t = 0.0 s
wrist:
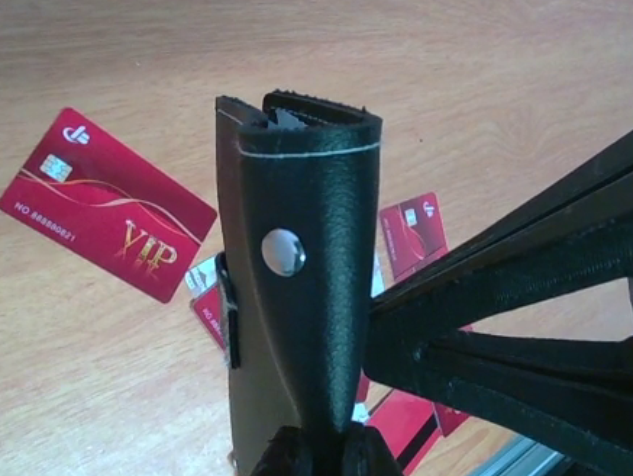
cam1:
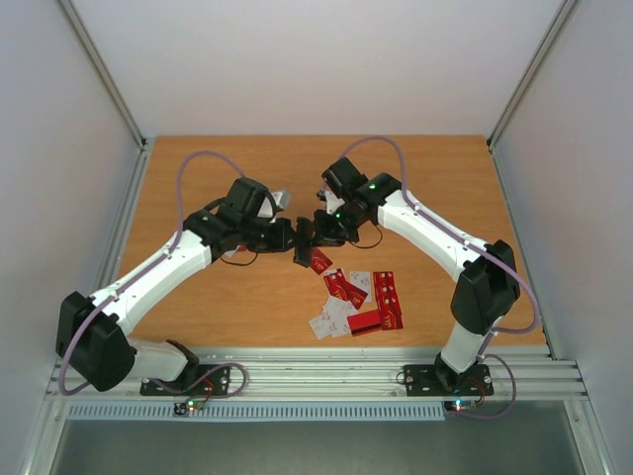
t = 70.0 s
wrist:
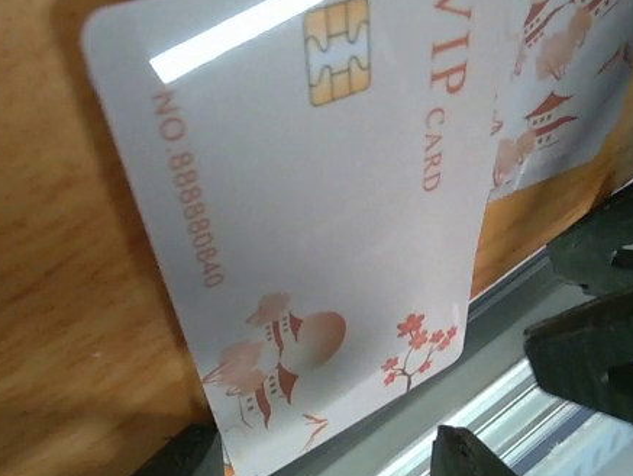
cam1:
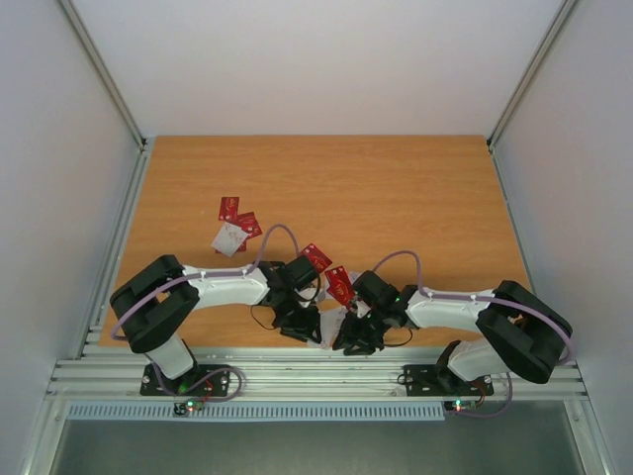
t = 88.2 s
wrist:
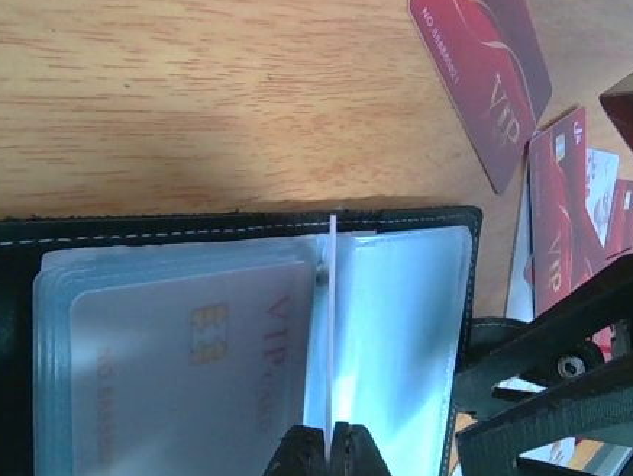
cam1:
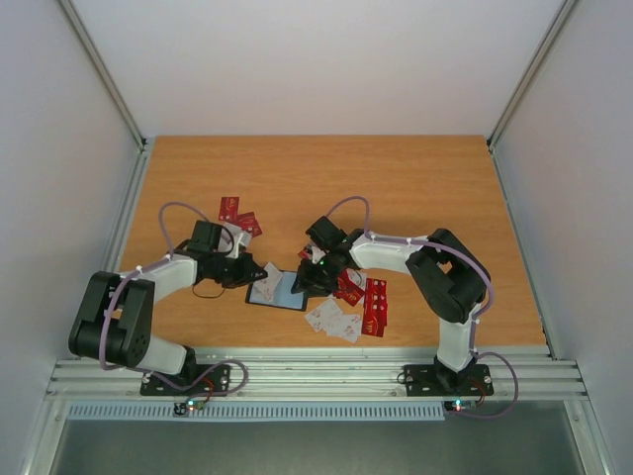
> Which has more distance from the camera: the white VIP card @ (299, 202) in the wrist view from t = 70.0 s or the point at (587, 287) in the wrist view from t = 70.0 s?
point at (587, 287) in the wrist view from t = 70.0 s
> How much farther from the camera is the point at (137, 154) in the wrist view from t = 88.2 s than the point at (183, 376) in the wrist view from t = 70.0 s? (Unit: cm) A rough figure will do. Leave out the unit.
2
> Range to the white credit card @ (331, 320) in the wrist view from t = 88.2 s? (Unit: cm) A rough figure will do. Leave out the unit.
14
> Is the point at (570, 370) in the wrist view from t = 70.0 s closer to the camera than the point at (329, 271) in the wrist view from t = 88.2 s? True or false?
True
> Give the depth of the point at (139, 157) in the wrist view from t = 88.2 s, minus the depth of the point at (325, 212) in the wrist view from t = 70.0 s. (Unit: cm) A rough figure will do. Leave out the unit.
3
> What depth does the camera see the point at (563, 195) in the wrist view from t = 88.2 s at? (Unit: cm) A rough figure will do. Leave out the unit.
25
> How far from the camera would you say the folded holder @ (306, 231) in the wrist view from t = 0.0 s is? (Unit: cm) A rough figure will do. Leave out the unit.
7
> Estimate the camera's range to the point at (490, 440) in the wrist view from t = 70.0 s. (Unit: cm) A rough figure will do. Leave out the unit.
16
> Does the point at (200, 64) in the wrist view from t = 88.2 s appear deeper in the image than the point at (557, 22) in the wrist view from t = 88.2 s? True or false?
False
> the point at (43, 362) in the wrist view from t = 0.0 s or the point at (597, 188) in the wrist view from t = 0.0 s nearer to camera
point at (597, 188) in the wrist view from t = 0.0 s
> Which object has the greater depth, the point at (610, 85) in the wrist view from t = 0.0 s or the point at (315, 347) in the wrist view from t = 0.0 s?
point at (610, 85) in the wrist view from t = 0.0 s
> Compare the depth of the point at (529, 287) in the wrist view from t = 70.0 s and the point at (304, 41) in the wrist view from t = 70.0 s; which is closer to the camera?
point at (304, 41) in the wrist view from t = 70.0 s
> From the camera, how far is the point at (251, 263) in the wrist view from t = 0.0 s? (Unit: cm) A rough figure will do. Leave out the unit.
8
